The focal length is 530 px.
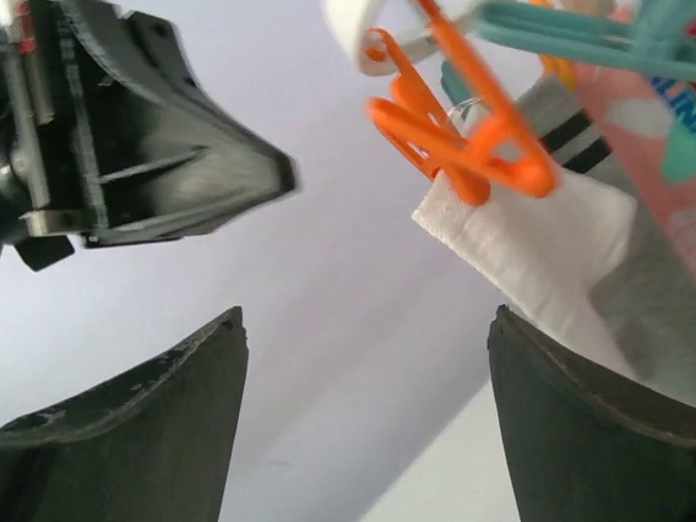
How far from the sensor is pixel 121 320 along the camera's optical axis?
0.693 metres

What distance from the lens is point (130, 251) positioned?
69.1 cm

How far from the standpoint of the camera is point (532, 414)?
0.107 meters

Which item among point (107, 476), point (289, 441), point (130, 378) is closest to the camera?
point (107, 476)

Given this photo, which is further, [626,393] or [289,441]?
[289,441]

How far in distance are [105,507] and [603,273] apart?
0.281m

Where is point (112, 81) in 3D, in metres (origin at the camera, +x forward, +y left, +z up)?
(0.219, 0.096, 0.073)

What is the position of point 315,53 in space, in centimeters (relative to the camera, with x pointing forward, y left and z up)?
(73.8, 4.4, 29.0)

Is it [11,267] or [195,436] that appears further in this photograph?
[11,267]

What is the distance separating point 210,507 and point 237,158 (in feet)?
0.410

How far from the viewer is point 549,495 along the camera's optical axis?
3.81 inches

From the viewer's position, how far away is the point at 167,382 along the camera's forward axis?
0.093 metres

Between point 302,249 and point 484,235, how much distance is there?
0.518 metres

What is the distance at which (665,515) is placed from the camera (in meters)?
0.060

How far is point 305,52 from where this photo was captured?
0.734m

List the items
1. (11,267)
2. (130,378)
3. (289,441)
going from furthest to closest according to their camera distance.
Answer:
(289,441) → (11,267) → (130,378)

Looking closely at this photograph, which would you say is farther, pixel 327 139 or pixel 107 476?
pixel 327 139

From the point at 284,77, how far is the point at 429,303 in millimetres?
389

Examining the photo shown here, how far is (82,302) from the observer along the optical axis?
67.9 centimetres

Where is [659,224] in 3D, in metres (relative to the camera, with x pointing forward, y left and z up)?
(0.297, -0.182, 0.021)

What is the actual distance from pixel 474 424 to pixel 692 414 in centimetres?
67.1

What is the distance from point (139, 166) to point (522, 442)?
0.179 m

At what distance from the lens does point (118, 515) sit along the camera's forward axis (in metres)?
0.073
